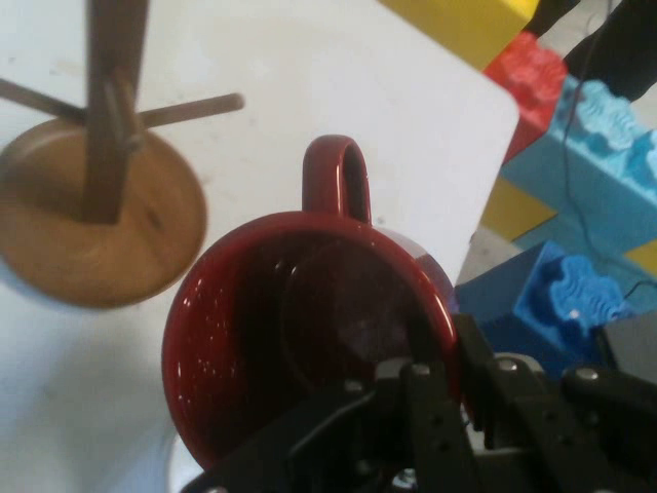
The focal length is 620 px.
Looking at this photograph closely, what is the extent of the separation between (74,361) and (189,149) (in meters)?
0.19

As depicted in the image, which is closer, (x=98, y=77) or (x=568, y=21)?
(x=98, y=77)

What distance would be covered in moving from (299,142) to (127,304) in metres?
0.21

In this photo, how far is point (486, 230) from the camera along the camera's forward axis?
51.84 inches

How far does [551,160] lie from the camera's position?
1096mm

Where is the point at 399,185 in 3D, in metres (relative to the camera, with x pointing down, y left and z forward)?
(-0.056, -0.065, 0.574)

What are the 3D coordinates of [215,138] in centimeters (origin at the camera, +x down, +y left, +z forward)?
(-8.9, 9.5, 51.5)

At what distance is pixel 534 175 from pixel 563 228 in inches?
6.16

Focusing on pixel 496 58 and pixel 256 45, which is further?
pixel 496 58

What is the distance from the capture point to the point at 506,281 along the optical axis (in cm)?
100.0

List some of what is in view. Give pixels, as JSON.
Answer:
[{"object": "red mug", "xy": [309, 340]}]

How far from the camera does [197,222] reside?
47.7cm

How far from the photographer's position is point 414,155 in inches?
23.33

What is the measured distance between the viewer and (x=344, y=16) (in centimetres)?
62.1

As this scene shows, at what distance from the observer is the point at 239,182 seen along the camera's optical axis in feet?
1.67

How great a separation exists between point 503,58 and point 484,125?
40.7 cm

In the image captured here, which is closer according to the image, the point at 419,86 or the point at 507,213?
the point at 419,86

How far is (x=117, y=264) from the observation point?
1.444 feet
